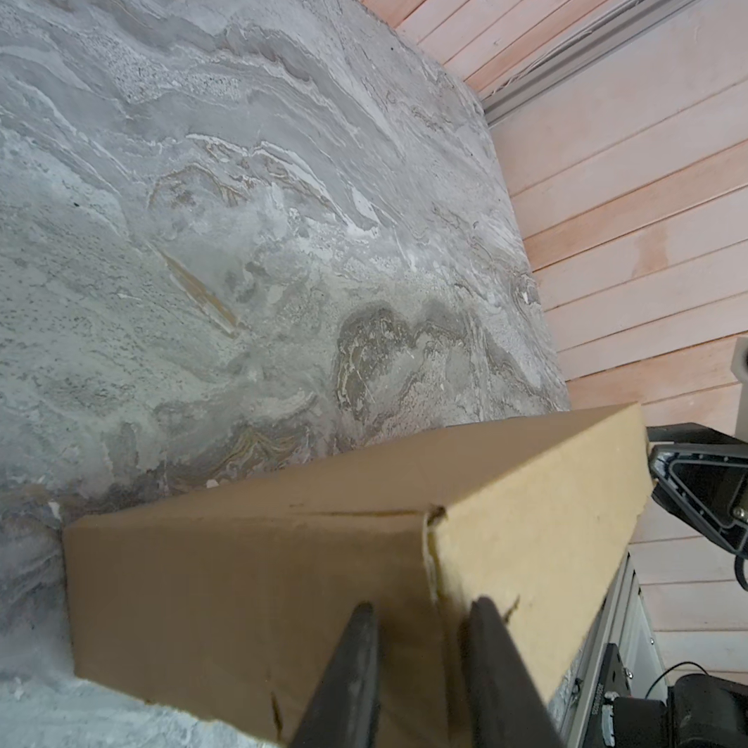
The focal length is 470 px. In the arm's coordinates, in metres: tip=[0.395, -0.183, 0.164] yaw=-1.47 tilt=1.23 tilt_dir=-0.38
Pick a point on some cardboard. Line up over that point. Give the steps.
Cardboard: at (273, 578)
Going straight down, the gripper lands at: (334, 634)
Offset right in the image ~ -0.009 m
Offset up in the image ~ 0.011 m
Image right, in the arm's axes = (cos(yaw), sin(yaw)) = (cos(-1.47), sin(-1.47)) = (0.101, -0.995)
Image up, in the arm's axes = (-sin(yaw), cos(yaw)) = (0.995, 0.101)
Move = offset right * image right + offset up * image up = -0.009 * (0.101, -0.995) + 0.011 * (0.995, 0.101) = (0.010, 0.010) m
Target = tip + move = (0.395, -0.183) + (0.010, 0.010) = (0.405, -0.173) m
Length of the move = sqrt(0.010**2 + 0.010**2) = 0.014 m
Lined up to begin with (within 0.02 m)? 0.014 < 0.02, so yes
